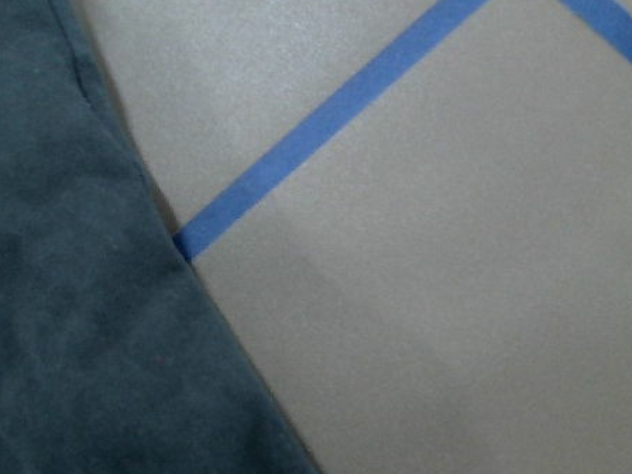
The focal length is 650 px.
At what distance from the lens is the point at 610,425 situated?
16.2cm

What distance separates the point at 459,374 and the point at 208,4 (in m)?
0.14

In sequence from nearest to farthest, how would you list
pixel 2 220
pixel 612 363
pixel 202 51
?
pixel 612 363 → pixel 2 220 → pixel 202 51

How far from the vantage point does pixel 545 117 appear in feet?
0.60

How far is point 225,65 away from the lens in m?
0.21

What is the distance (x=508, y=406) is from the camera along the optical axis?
16.7 centimetres

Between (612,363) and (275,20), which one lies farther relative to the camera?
(275,20)

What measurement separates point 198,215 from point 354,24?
7.4cm

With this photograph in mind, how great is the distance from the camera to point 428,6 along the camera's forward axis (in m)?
0.20

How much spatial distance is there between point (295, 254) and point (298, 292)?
0.037 ft

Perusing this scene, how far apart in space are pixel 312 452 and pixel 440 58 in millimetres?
118

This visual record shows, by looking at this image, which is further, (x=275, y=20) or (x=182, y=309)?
(x=275, y=20)

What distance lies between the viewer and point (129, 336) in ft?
0.59

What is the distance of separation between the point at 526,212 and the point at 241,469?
0.10 meters

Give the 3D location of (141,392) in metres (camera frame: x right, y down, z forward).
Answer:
(-0.047, 0.042, 0.175)

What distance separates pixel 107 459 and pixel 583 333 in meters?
0.13

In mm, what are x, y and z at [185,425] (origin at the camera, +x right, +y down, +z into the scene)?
(-35, 50, 172)

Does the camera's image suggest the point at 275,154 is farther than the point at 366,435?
Yes

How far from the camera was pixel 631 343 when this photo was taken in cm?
16.5

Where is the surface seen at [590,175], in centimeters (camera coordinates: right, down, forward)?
(7.3, -1.6, 17.7)

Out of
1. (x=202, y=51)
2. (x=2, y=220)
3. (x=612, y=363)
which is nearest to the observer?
(x=612, y=363)

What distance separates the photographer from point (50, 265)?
7.26 inches

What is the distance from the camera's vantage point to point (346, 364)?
0.18 m
